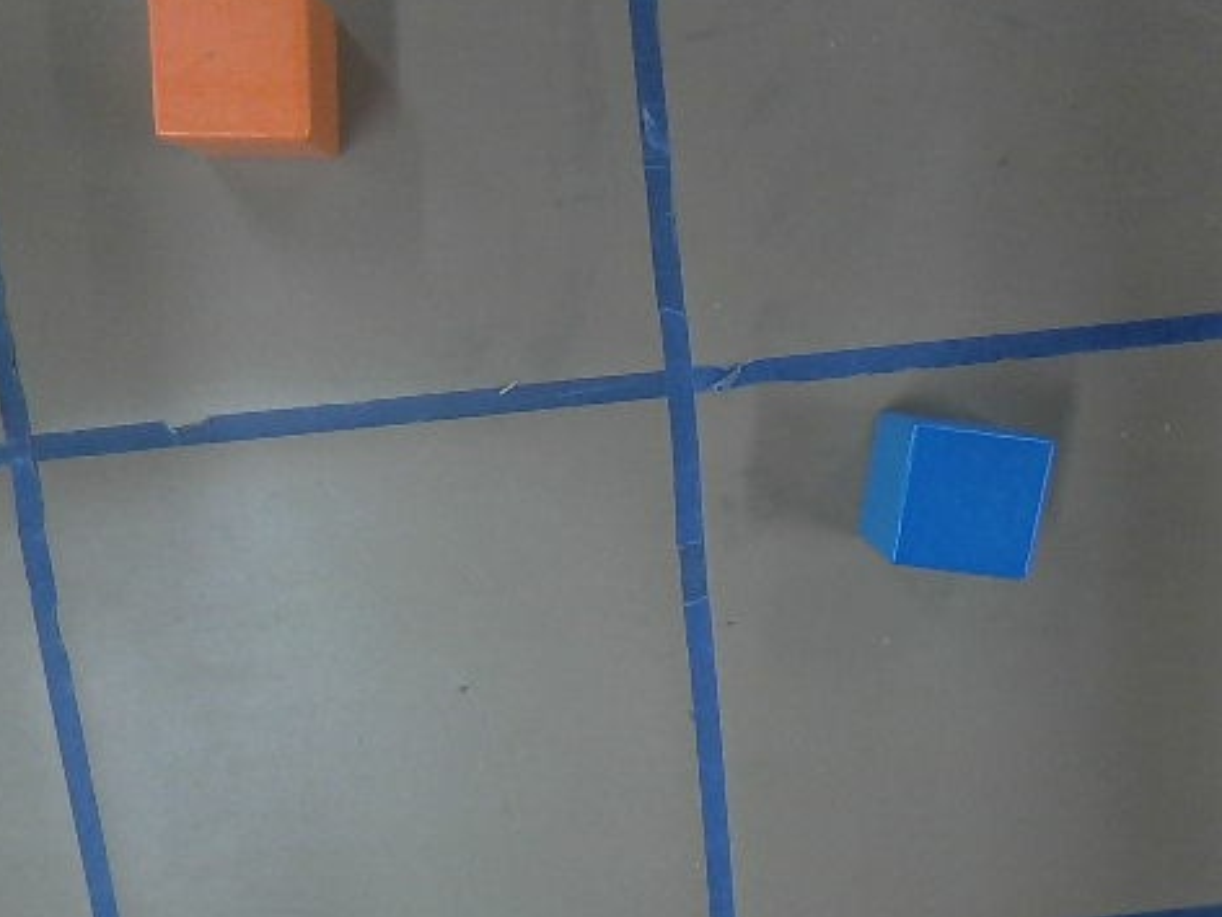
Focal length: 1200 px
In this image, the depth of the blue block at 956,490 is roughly 40.8 cm.
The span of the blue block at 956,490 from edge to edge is 6.0 cm.
